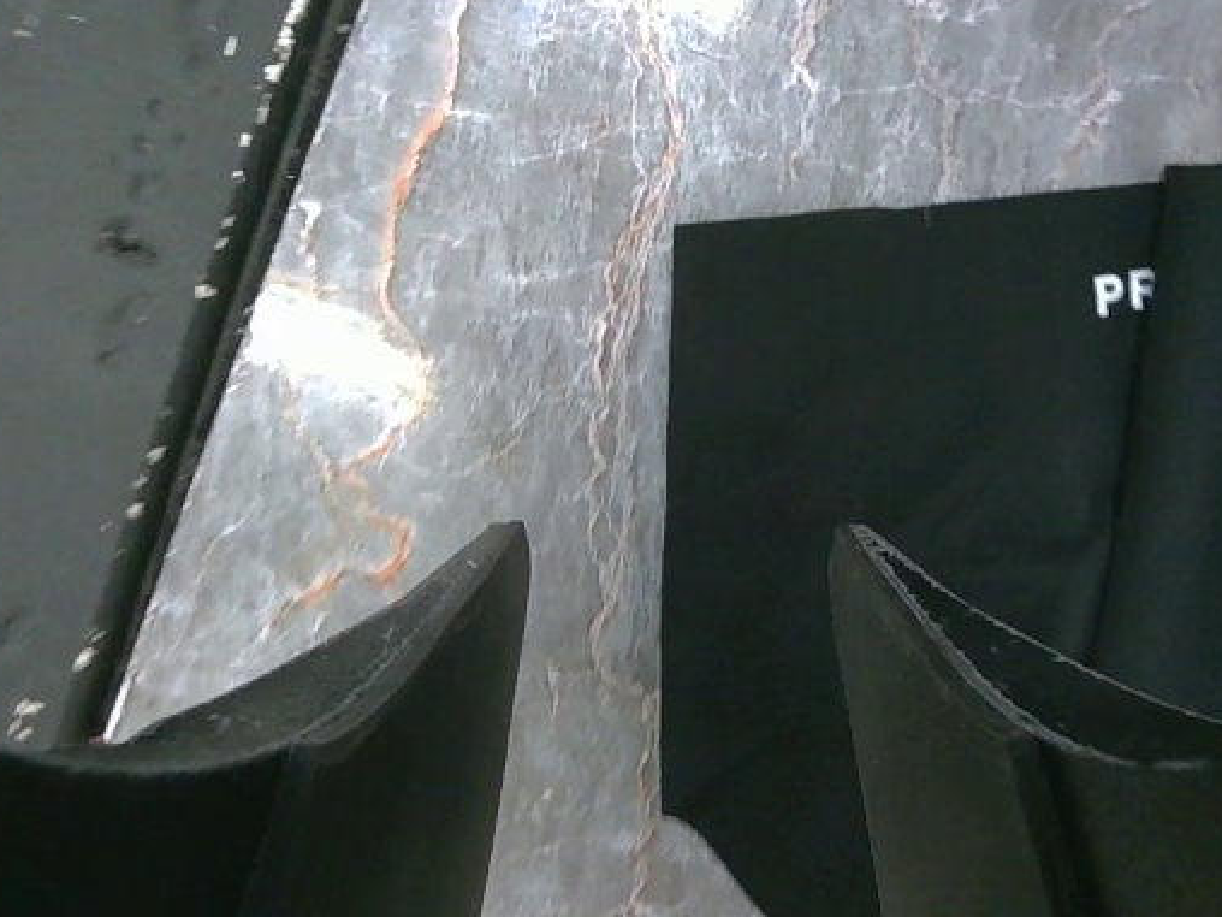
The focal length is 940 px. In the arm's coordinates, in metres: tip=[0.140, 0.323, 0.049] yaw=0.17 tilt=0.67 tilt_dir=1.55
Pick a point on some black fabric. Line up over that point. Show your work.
Black fabric: at (1201, 487)
Going straight down, the gripper lands at: (650, 482)
Error right in the picture ≈ 0.116 m
Error up in the picture ≈ -0.005 m
Picture right, in the arm's axes = (cos(yaw), sin(yaw)) = (cos(0.17), sin(0.17)) = (0.986, 0.169)
Picture up, in the arm's axes = (-sin(yaw), cos(yaw)) = (-0.169, 0.986)
Move = error right × picture right + error up × picture up = 0.116 × (0.986, 0.169) + (-0.005) × (-0.169, 0.986) = (0.115, 0.015) m
New position = tip + move = (0.140, 0.323) + (0.115, 0.015) = (0.255, 0.338) m
Distance to move = √(0.115² + 0.015²) = 0.116 m
Lined up to begin with (within 0.02 m)? 0.116 ≥ 0.02, so no
